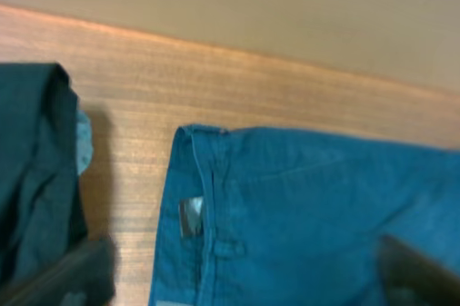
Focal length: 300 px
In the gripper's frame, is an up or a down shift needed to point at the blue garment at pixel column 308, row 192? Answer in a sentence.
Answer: It's down.
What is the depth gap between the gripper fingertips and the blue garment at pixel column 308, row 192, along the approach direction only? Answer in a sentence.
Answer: That'd be 195mm.
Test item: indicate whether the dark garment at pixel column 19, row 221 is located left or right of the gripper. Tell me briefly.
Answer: Left!
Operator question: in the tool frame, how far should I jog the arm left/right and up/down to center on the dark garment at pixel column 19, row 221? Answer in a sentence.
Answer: The gripper should go 156mm to the left and 66mm down.
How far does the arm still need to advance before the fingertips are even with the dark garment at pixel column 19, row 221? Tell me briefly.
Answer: About 87mm.
